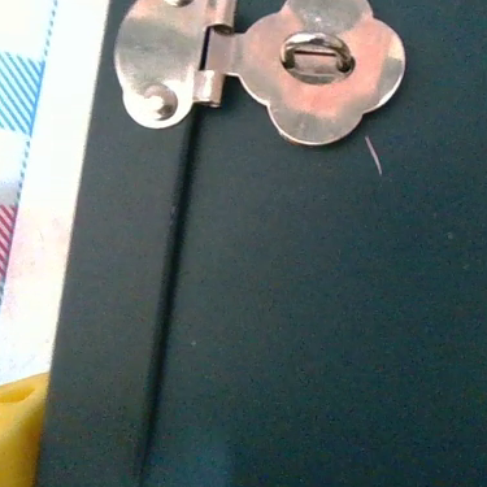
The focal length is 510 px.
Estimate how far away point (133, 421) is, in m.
0.08
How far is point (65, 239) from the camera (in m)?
0.43
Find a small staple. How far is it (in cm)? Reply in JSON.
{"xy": [317, 52], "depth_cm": 7.7}
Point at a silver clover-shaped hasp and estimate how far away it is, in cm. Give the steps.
Pixel: (274, 61)
Edges: (258, 102), (369, 8)
Span in pixels = √((369 − 258)² + (102 − 8)²) = 145 px
Real span ≈ 2.1 cm
Depth = focal length × real span / span in pixels = 510 × 2.1 / 145 = 7.4 cm
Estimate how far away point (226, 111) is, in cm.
7.9
